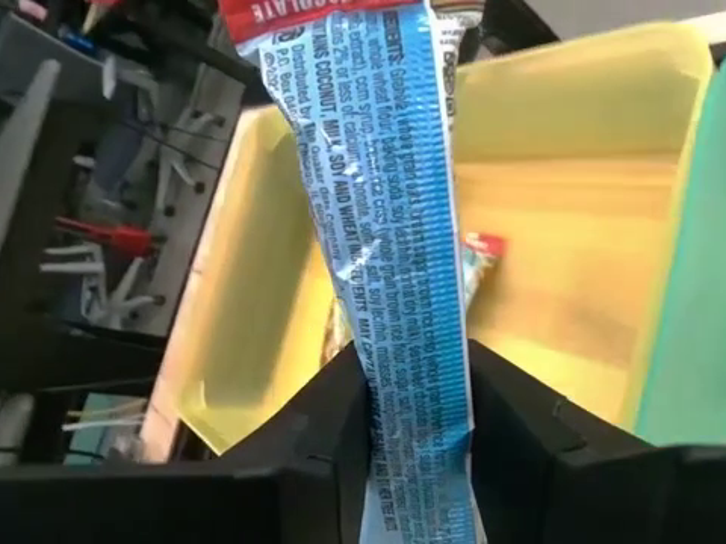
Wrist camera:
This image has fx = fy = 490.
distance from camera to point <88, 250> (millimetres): 2420
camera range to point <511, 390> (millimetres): 77
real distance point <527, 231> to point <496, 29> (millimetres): 102
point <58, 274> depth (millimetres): 2322
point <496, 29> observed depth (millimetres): 240
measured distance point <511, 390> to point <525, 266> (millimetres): 152
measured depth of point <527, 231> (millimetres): 223
